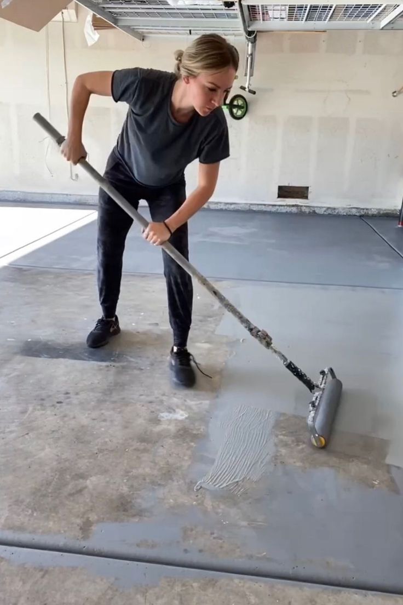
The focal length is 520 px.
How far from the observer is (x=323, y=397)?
180 cm

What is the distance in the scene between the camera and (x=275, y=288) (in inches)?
124

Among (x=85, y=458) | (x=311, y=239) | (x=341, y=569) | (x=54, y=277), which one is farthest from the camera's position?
(x=311, y=239)

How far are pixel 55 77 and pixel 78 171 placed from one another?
107cm

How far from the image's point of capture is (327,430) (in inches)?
64.7

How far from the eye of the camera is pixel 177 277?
2051 millimetres

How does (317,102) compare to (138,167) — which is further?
(317,102)

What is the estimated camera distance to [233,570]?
1.17 metres

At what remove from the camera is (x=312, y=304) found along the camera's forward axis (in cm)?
290

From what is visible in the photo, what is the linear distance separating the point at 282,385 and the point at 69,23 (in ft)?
17.7

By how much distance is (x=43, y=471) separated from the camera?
149 centimetres

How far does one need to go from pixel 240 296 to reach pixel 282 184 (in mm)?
3423

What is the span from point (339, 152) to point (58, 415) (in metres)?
4.98

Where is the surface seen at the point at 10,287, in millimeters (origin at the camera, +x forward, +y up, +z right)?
(3018, 88, -1110)

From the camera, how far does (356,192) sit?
5938mm

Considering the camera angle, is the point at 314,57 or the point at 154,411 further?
the point at 314,57

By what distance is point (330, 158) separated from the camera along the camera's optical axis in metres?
5.84

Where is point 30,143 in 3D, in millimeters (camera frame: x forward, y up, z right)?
(6223, 1901, -2046)

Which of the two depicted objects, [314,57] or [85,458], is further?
[314,57]

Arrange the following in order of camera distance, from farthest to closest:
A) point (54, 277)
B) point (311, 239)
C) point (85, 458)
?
point (311, 239)
point (54, 277)
point (85, 458)

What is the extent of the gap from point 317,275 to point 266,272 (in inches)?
13.3

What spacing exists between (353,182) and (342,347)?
158 inches

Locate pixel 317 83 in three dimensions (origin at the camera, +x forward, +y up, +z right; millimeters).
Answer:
(5652, 2389, 1268)
